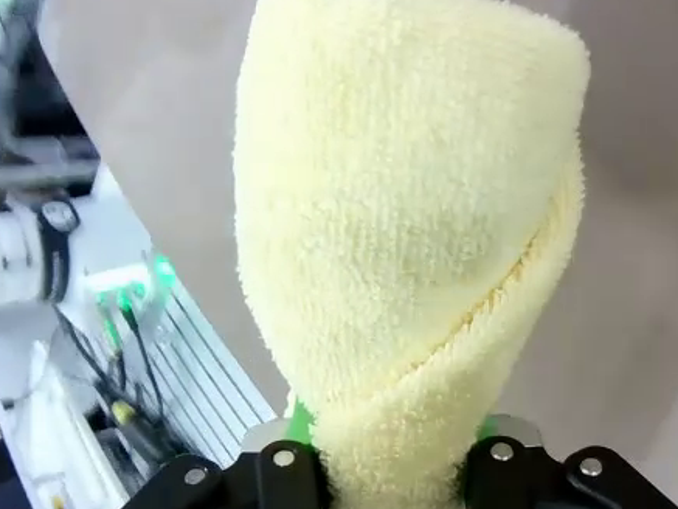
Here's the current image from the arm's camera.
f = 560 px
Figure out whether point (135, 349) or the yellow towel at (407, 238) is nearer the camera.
The yellow towel at (407, 238).
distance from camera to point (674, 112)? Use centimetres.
17.2 centimetres.
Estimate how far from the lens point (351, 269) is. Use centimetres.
9.6 centimetres.
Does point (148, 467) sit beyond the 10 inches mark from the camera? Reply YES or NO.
YES.
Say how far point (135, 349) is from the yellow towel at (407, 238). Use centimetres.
69.4 centimetres.
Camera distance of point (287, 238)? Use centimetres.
10.0 centimetres.
